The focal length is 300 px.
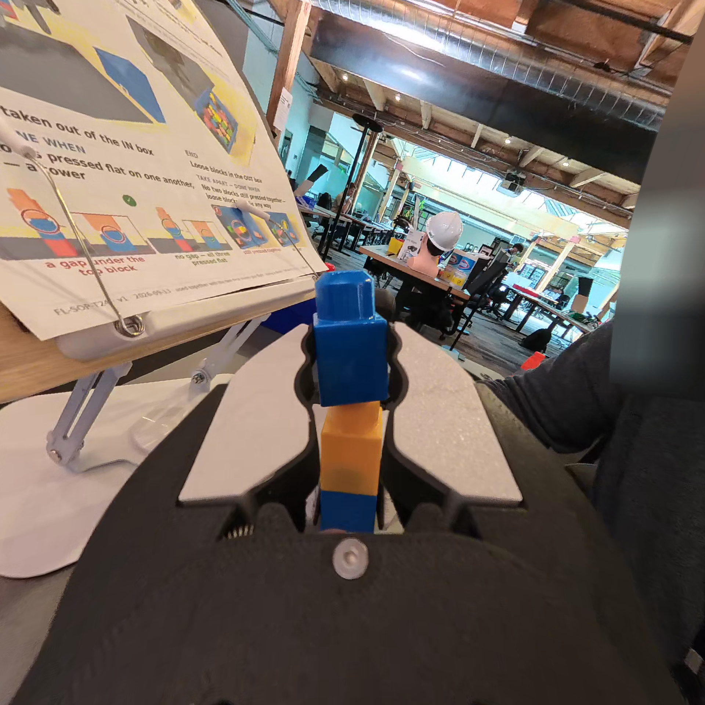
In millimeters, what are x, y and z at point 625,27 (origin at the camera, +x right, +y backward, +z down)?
(2498, -2706, -2975)

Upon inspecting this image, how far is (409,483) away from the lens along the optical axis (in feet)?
0.225

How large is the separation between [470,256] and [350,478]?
1.913 metres

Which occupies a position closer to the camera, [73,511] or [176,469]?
[176,469]

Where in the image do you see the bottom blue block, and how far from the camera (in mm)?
(347, 511), 166 mm

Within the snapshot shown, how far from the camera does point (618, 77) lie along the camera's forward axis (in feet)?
9.002

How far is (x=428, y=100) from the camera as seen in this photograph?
3.592 metres

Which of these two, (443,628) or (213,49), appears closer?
(443,628)

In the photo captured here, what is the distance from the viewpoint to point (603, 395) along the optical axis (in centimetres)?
38.0

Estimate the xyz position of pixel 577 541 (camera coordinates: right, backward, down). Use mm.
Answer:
(42, -55, 35)

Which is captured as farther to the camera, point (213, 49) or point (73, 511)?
point (213, 49)

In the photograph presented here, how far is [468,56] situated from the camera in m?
2.933

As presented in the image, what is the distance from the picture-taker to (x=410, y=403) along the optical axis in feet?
0.279

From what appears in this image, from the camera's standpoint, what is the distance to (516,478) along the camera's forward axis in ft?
0.215

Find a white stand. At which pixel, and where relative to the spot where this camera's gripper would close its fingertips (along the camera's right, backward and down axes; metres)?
[198, 311], offset (-0.081, -0.013, -0.011)

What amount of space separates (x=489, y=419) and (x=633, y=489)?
1.302ft

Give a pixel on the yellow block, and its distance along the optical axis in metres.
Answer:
(350, 448), 0.150 metres

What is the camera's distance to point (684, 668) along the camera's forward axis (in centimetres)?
25.3

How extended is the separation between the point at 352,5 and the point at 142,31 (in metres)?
4.268

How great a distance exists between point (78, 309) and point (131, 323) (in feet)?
0.061
